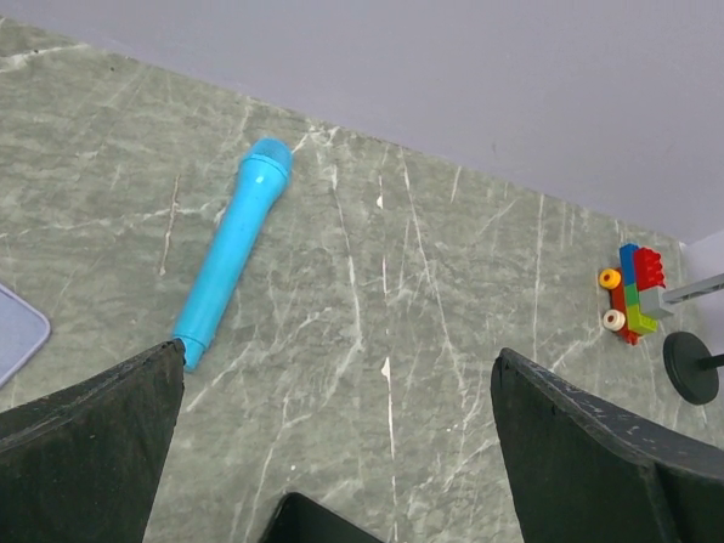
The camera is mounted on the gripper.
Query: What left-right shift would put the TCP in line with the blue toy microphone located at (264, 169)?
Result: Left 8.5cm.
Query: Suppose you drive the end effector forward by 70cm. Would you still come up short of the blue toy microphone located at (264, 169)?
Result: No.
